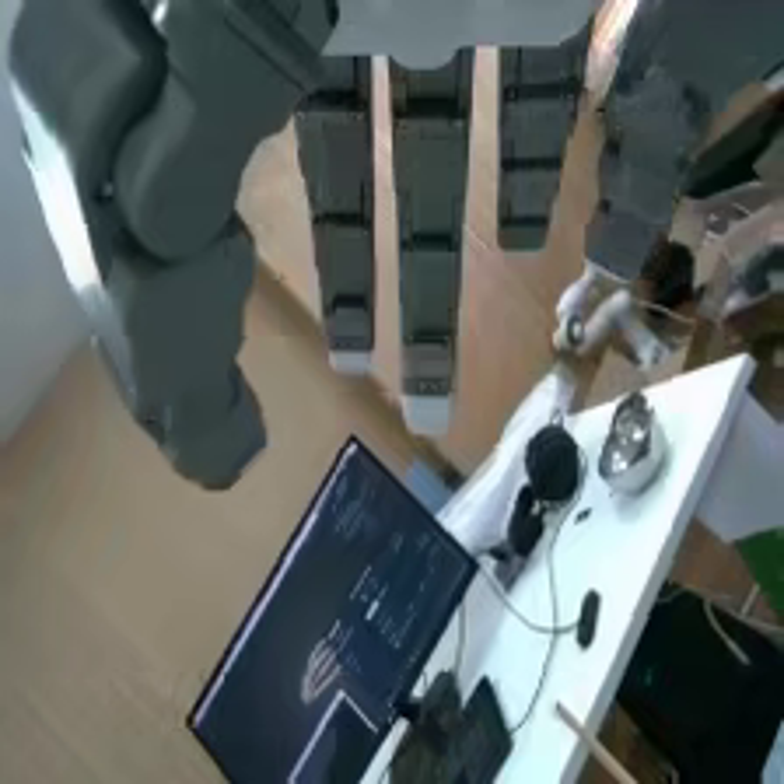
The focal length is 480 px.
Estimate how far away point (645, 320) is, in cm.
286.4
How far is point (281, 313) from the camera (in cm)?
275.6
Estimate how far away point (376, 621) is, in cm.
92.8
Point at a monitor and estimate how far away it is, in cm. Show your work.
Pixel: (344, 614)
Opposite edges: (259, 590), (414, 679)
Size in pixels = √((414 - 259)² + (679 - 590)²) = 179 px
Real size ≈ 33.1 cm
Distance = focal length · real size / size in pixels = 480 · 33.1 / 179 = 88.8 cm
